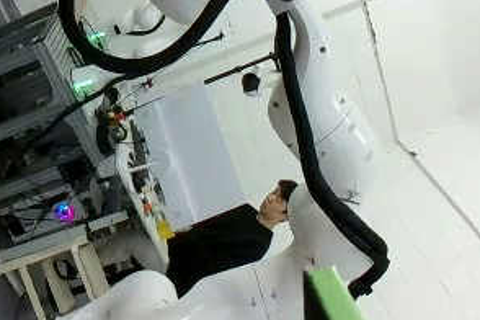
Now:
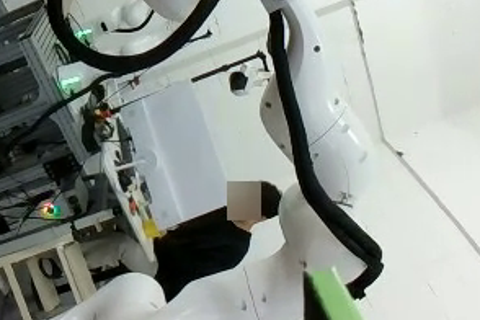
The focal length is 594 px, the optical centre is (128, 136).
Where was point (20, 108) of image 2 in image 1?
[34, 111]
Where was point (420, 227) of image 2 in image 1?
[433, 227]
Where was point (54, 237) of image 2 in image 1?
[69, 239]
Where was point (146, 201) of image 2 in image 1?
[159, 202]
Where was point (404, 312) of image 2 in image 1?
[417, 312]
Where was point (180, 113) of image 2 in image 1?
[193, 114]
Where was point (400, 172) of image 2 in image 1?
[413, 171]
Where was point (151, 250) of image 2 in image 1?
[165, 251]
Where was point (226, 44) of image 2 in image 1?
[239, 46]
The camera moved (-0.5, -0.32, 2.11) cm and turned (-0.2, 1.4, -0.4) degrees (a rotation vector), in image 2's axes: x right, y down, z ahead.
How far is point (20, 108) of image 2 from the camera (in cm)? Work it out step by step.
In image 1: (34, 111)
Lens distortion: small
Corrected for the turn = (34, 111) rotated by (0.2, -1.4, 0.4) degrees = (19, 108)
Disparity in x = 19 - 20 = -1 px, too small to triangulate
Depth by eye ≈ 247.7 cm
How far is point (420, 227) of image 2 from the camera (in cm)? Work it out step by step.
In image 1: (433, 227)
Lens distortion: too large to triangulate
Depth by eye ≈ 332.5 cm
